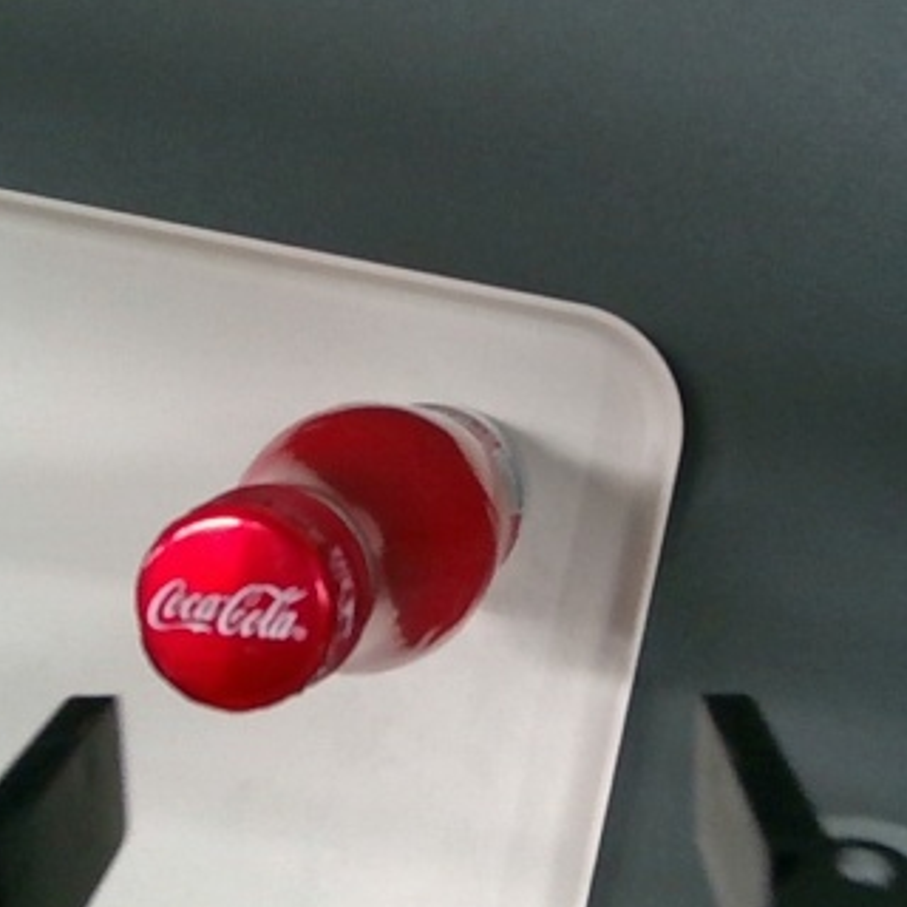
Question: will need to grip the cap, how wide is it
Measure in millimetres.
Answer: 33

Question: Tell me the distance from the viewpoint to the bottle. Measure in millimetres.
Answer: 146

